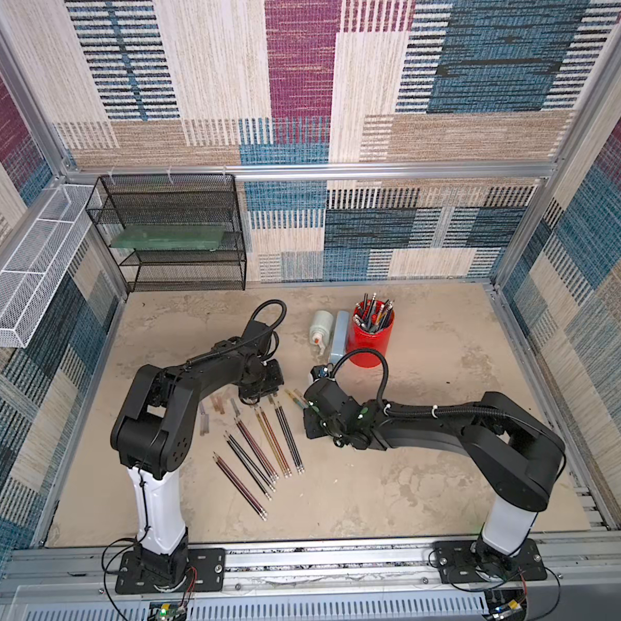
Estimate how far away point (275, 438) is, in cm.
91.2
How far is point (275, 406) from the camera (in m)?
0.970
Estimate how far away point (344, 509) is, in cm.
82.2
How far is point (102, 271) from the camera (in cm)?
116.6
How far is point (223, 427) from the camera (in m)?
0.939
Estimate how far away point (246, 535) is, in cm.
79.2
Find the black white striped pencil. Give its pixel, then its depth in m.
(232, 447), 0.901 m
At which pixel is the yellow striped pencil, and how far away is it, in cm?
(258, 414), 95.6 cm
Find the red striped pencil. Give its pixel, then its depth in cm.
(226, 467), 87.2 cm
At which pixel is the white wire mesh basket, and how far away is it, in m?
(11, 315), 0.713 m
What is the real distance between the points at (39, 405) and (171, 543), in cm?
46.8
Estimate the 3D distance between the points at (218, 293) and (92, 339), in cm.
37.6
